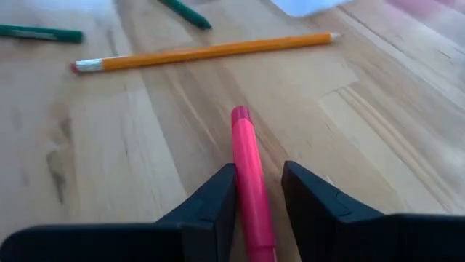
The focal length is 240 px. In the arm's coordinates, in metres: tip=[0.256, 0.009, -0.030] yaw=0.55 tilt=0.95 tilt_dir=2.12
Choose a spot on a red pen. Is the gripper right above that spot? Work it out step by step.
Red pen: at (248, 156)
Where the gripper would land: (259, 172)
Error right in the image ≈ -0.006 m
Error up in the image ≈ 0.002 m
Image right, in the arm's axes = (cos(yaw), sin(yaw)) = (cos(0.55), sin(0.55)) = (0.853, 0.523)
Image up, in the arm's axes = (-sin(yaw), cos(yaw)) = (-0.523, 0.853)
Move = error right * image right + error up * image up = -0.006 * (0.853, 0.523) + 0.002 * (-0.523, 0.853) = (-0.006, -0.001) m
New position = tip + move = (0.256, 0.009) + (-0.006, -0.001) = (0.250, 0.008) m
Distance to move = sqrt((-0.006)^2 + (-0.001)^2) = 0.006 m
Lined up (within 0.02 m)? 0.006 < 0.02, so yes
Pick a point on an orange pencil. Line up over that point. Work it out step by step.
Orange pencil: at (204, 52)
Where the gripper would land: (259, 172)
Error right in the image ≈ -0.030 m
Error up in the image ≈ 0.072 m
Image right, in the arm's axes = (cos(yaw), sin(yaw)) = (cos(0.55), sin(0.55)) = (0.853, 0.523)
Image up, in the arm's axes = (-sin(yaw), cos(yaw)) = (-0.523, 0.853)
Move = error right * image right + error up * image up = -0.030 * (0.853, 0.523) + 0.072 * (-0.523, 0.853) = (-0.063, 0.046) m
New position = tip + move = (0.256, 0.009) + (-0.063, 0.046) = (0.193, 0.055) m
Distance to move = sqrt((-0.063)^2 + 0.046^2) = 0.078 m
Lined up before moving (within 0.02 m)? 0.078 >= 0.02, so no
